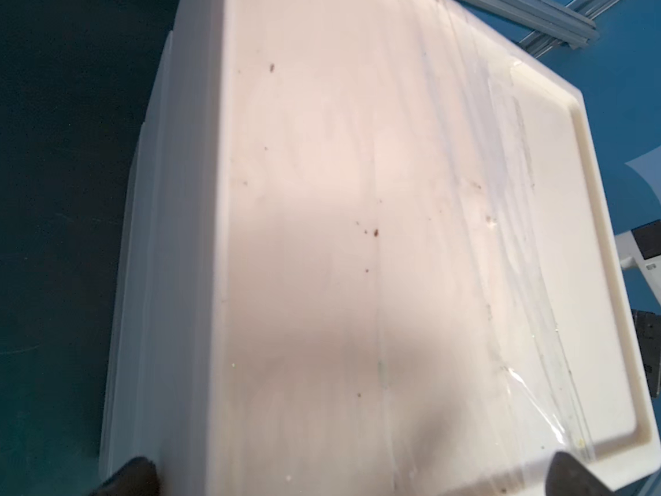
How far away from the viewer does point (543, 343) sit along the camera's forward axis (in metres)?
0.14

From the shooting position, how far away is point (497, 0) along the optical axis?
53.6cm

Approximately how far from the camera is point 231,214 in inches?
3.67

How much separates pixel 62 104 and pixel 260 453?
28.9cm

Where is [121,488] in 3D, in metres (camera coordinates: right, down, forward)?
(-0.043, 0.046, 0.084)

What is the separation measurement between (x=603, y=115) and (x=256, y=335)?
750 mm

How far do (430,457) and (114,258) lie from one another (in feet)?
0.80

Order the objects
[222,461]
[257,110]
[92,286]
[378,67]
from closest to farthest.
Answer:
[222,461], [257,110], [378,67], [92,286]

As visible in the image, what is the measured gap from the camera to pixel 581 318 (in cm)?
15.5

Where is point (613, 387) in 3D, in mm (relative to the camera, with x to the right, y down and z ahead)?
(117, 54, 155)

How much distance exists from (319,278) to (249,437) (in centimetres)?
3.7

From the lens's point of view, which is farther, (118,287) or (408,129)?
(118,287)

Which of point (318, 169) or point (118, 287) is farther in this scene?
point (118, 287)

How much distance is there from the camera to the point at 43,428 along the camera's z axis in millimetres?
236

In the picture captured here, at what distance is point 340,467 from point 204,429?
0.03 m

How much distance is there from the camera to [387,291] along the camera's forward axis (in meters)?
0.11

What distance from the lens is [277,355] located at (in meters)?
0.09

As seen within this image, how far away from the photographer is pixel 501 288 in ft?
0.44

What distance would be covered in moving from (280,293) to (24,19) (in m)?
0.31

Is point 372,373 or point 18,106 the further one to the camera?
point 18,106

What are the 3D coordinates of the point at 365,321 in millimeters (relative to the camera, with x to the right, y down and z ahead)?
(10, 19, 106)

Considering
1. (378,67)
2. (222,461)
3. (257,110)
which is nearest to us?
(222,461)

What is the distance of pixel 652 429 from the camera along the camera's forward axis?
0.16m
